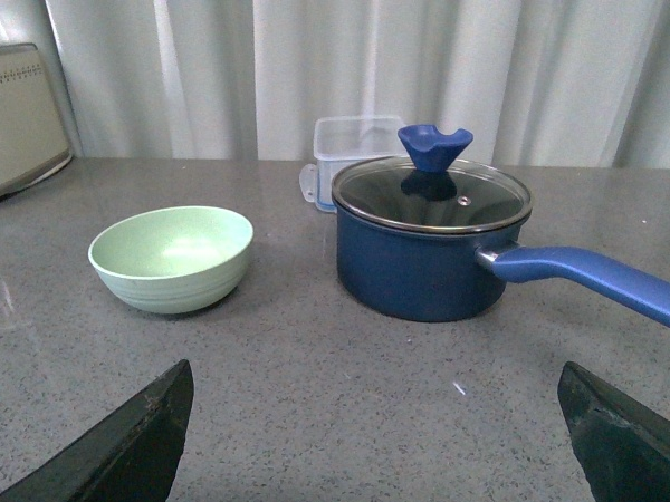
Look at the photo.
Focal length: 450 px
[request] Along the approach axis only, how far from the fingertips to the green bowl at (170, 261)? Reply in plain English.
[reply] The fingertips would draw even with the green bowl at (170, 261) after a forward move of 303 millimetres.
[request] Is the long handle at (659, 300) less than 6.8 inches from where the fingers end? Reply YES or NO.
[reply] NO
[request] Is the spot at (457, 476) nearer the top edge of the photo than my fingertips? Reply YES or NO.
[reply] NO.
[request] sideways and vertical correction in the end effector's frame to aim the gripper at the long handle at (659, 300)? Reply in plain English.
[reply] To center the long handle at (659, 300) on the tool axis, the gripper moves 167 millimetres right and 61 millimetres down.
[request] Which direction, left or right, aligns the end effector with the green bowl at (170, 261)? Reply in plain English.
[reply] Compared with the jaws, the green bowl at (170, 261) is off to the left.
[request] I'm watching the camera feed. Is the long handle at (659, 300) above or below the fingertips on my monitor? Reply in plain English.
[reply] The long handle at (659, 300) appears above the fingertips in the image.
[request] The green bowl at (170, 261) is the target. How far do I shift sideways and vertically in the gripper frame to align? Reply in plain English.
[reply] To center the green bowl at (170, 261) on the tool axis, the gripper moves 165 millimetres left and 137 millimetres down.
